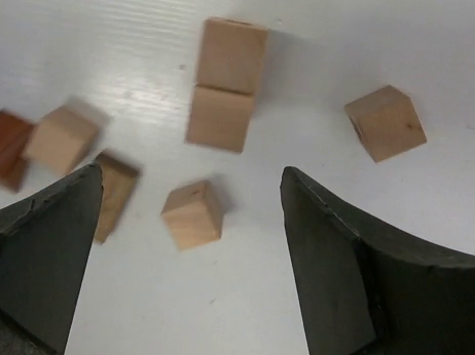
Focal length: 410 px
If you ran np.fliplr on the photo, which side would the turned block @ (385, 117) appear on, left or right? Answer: left
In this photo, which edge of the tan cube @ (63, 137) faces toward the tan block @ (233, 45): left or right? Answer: right
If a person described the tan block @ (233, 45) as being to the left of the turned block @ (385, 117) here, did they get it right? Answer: yes
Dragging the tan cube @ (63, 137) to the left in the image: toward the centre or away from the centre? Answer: away from the centre
